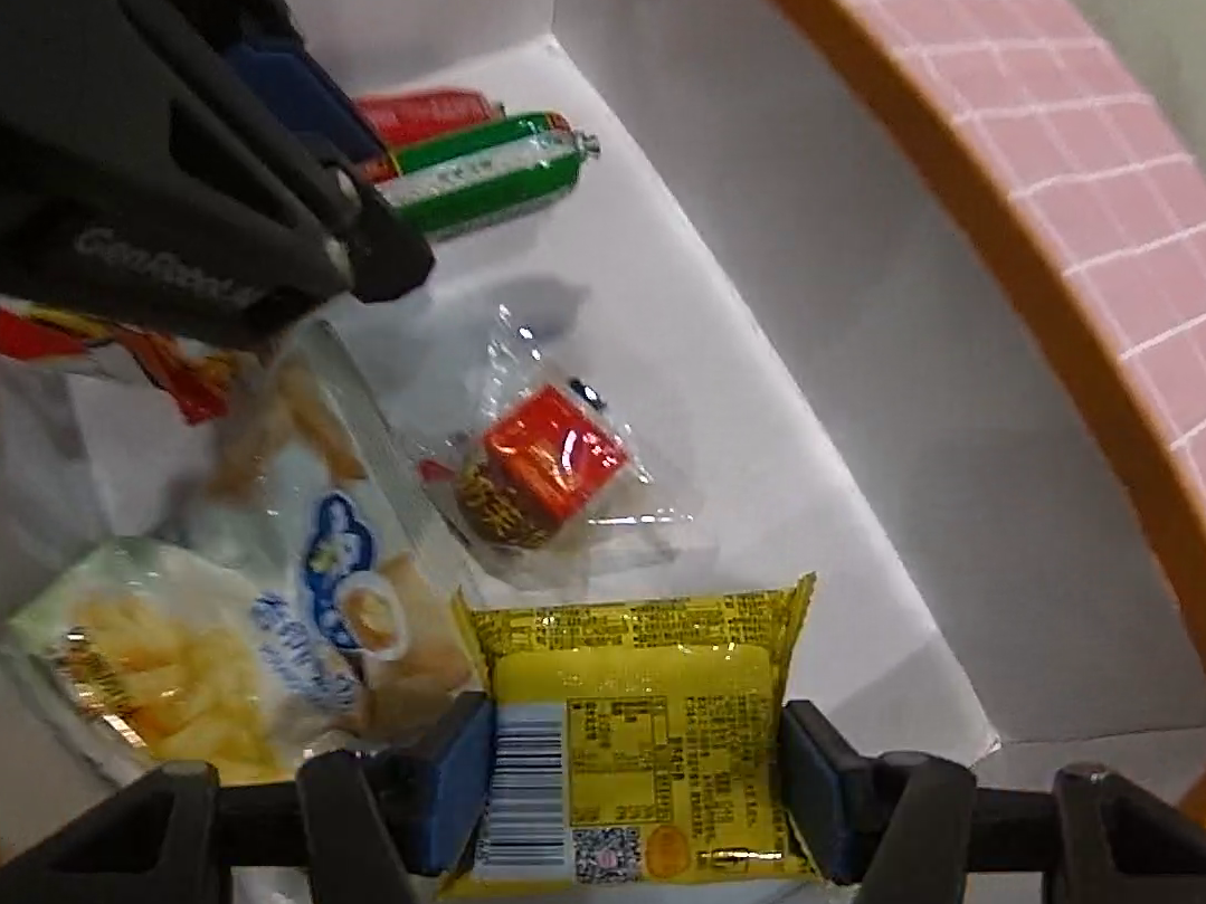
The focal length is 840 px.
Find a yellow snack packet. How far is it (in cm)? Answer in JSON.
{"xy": [636, 716], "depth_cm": 13.8}
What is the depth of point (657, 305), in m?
0.251
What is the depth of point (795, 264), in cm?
21.5
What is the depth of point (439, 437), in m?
0.231
